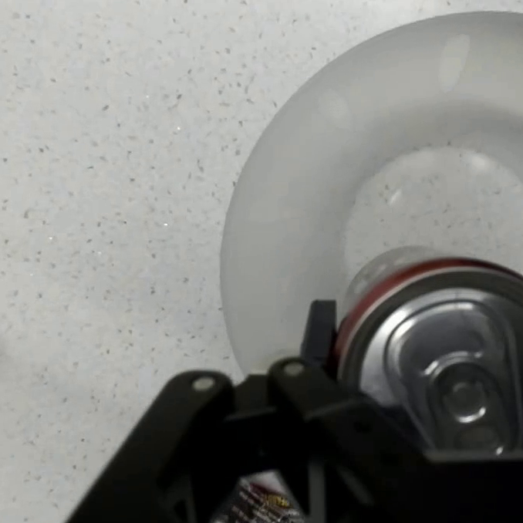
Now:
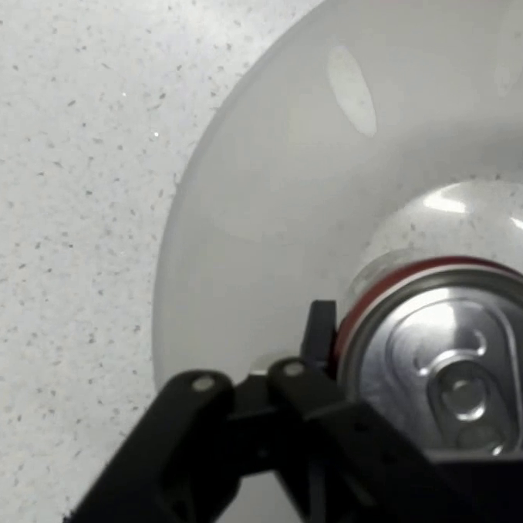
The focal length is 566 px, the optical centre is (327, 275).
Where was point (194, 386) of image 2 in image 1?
on the gripper
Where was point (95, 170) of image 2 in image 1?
[133, 161]
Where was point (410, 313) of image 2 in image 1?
moved
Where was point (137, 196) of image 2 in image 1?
[171, 179]
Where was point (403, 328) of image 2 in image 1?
moved
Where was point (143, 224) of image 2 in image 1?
[179, 201]
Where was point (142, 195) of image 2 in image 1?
[174, 178]
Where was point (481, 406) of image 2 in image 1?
moved
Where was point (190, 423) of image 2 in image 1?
on the gripper
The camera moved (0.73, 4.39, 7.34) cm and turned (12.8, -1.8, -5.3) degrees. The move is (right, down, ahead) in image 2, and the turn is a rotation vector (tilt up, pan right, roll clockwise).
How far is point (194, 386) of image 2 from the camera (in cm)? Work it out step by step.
In image 1: it moves with the camera, so can't triangulate
Estimated depth ≈ 11.5 cm
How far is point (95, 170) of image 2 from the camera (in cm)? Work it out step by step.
In image 1: (133, 161)
Lens distortion: small
Without the rotation = (133, 161) rotated by (-12.8, 1.8, 5.3) degrees = (162, 273)
Parallax in y = 273 − 170 = 103 px
Pixels from centre = 273 − 275 = -2 px
Depth = (focal length × move down − pixels from centre × move ahead) ÷ parallax = (566 × 4.39 − (-2) × 7.34) ÷ 103 = (2484.74 − (-14.68)) ÷ 103 = 2499.42 ÷ 103 = 24.3 cm
